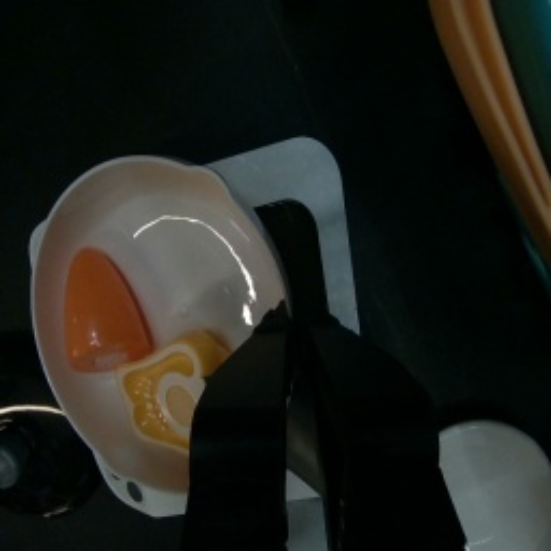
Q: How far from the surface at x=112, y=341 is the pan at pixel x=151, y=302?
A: about 2.0 cm
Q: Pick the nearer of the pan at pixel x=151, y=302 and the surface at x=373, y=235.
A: the pan at pixel x=151, y=302
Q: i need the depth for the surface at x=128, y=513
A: about 24.9 cm
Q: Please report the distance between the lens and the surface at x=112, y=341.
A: about 14.6 cm
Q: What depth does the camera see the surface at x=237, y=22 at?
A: about 17.6 cm
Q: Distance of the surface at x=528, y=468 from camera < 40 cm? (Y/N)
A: Y
